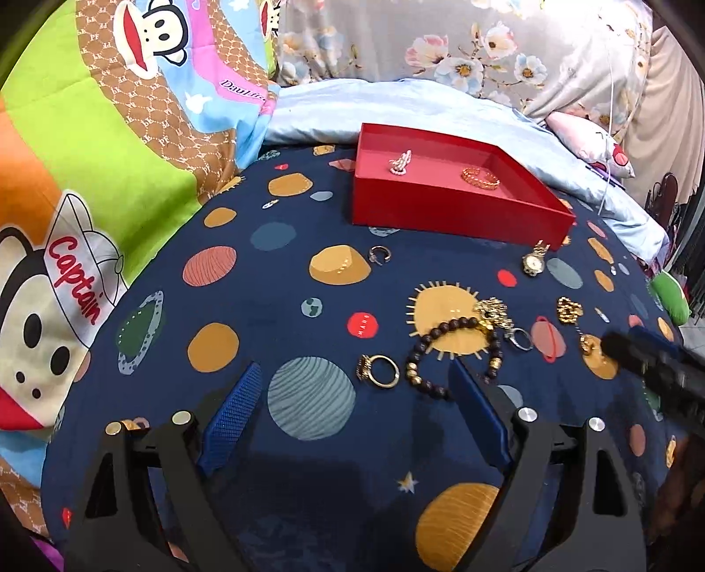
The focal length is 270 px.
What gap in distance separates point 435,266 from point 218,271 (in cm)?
17.5

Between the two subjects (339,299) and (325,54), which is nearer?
(339,299)

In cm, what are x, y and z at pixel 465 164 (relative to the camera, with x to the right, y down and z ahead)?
(19.3, -20.7, 40.0)

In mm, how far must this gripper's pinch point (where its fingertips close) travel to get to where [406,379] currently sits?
39

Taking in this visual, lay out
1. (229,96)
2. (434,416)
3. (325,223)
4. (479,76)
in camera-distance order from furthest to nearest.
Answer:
(479,76) → (229,96) → (325,223) → (434,416)

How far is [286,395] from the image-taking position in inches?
5.25

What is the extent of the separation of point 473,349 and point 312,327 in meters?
0.10

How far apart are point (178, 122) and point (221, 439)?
402 mm

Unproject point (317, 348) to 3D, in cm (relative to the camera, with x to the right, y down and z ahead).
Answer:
(-2.1, 3.7, 15.7)

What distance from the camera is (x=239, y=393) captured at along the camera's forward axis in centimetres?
9.2

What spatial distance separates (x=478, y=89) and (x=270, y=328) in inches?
51.35

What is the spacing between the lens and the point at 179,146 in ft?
0.87

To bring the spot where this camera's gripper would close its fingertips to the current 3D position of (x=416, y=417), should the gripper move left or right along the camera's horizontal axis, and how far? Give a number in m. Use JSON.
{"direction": "right", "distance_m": 0.034}

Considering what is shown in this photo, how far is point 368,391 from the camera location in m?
0.14

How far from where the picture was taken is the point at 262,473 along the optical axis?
0.10 m

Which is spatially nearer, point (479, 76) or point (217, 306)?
point (217, 306)

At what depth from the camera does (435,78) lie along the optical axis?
88.5cm

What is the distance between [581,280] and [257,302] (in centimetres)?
31.9

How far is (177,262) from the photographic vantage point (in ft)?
0.67

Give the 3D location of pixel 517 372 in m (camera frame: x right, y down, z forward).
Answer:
(0.109, 0.057, 0.149)

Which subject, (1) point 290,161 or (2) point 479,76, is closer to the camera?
(1) point 290,161

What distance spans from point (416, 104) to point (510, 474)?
2.904 ft

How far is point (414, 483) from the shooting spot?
10.4cm

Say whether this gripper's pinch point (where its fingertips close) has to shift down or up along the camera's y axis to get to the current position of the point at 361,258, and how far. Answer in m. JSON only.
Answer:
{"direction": "up", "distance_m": 0.057}

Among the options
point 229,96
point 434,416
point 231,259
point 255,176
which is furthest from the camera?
point 229,96

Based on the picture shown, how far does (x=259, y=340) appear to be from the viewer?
0.16 metres

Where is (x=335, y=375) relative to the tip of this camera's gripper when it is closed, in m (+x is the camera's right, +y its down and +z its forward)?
(-0.009, 0.015, 0.015)
